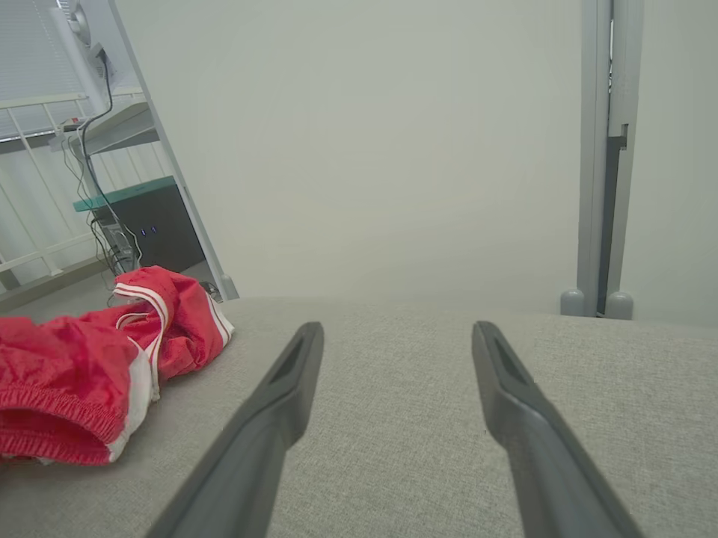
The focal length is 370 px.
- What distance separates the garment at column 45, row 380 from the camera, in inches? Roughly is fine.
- 11 inches
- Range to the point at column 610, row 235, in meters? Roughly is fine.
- 0.56 meters
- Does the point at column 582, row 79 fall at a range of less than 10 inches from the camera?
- no
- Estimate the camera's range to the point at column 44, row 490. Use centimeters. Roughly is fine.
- 28 centimeters
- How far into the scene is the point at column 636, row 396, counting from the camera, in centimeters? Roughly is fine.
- 22 centimeters
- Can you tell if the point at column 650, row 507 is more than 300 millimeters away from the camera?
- no
